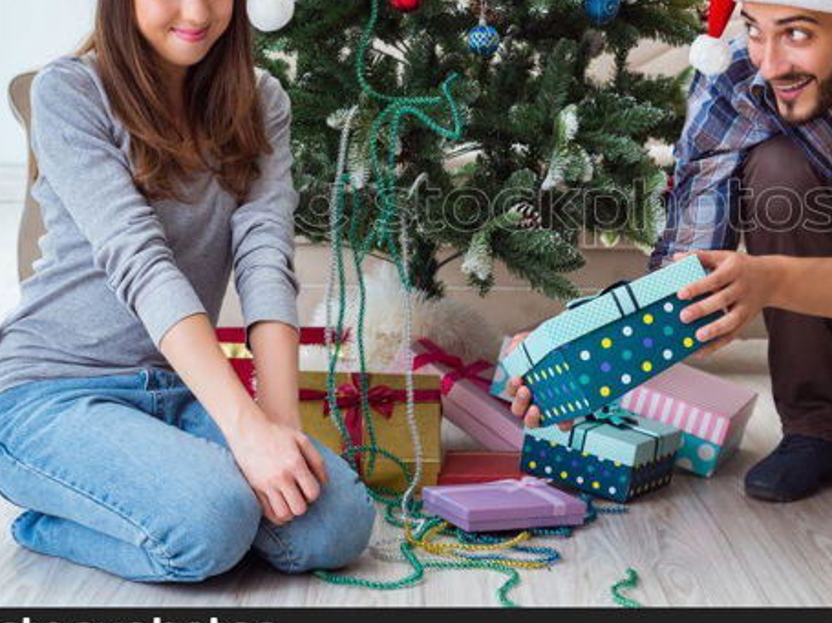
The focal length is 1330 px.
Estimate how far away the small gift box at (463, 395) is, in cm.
206.2
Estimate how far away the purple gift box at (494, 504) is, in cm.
164.6
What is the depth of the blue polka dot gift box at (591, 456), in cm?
181.9
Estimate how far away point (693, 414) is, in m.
1.989
